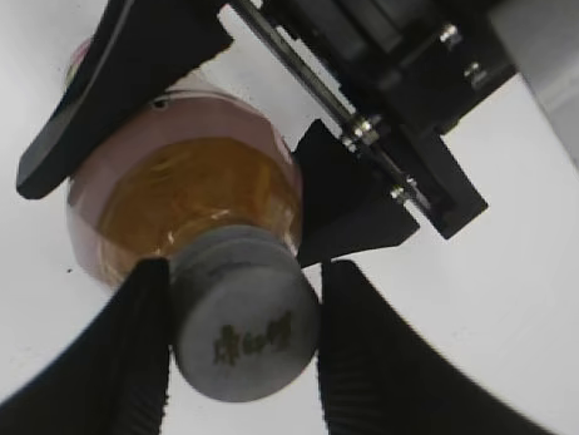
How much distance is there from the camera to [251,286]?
10.9 centimetres

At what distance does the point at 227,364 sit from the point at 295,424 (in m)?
0.323

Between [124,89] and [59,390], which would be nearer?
[59,390]

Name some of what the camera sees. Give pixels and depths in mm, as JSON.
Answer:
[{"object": "light-grey cap", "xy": [243, 321], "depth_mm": 110}]

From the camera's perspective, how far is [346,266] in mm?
115

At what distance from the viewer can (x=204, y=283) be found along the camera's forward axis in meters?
0.107

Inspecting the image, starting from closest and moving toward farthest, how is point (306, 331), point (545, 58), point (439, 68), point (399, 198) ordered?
point (545, 58)
point (306, 331)
point (439, 68)
point (399, 198)

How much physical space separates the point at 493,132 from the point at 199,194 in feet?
0.950

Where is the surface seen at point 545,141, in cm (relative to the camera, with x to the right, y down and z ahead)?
(16.1, -4.9, 39.8)

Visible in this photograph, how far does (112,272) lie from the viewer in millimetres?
141

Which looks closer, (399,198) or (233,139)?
(233,139)

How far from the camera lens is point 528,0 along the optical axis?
0.307 feet

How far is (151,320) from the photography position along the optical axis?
9.5 centimetres

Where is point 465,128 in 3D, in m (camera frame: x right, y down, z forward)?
(0.106, -0.054, 0.375)

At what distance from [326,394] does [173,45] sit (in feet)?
0.265

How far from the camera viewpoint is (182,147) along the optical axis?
0.458 feet

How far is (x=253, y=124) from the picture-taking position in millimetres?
154

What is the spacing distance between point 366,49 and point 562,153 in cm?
31.1
